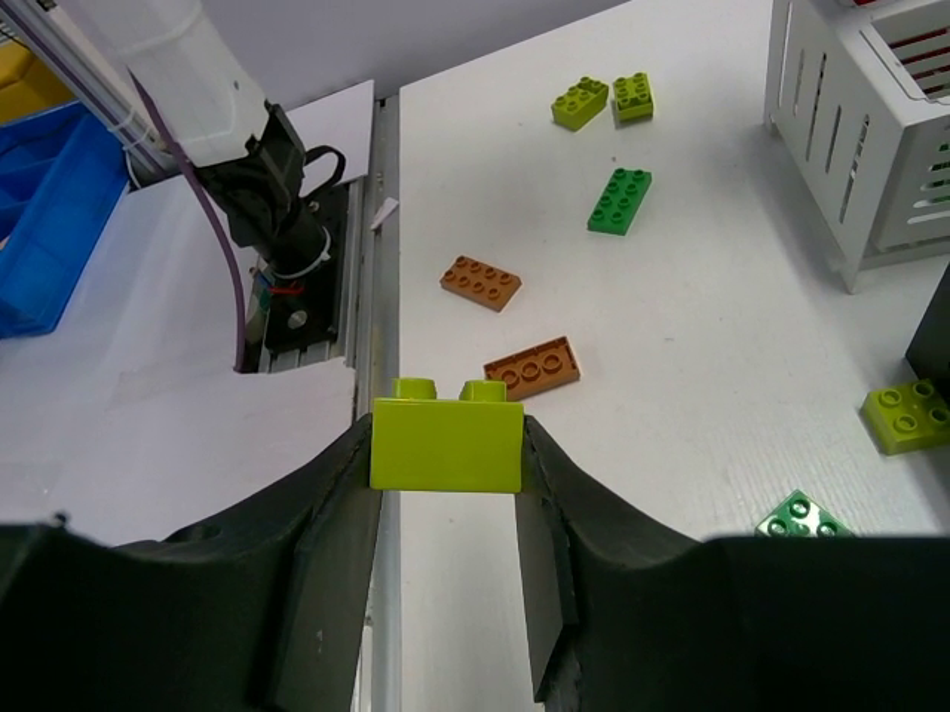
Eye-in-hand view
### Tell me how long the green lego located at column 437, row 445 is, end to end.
around 3 centimetres

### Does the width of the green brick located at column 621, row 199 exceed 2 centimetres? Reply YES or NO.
YES

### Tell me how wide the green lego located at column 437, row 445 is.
around 2 centimetres

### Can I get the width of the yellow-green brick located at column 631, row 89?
around 3 centimetres

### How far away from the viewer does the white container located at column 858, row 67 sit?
around 30 centimetres

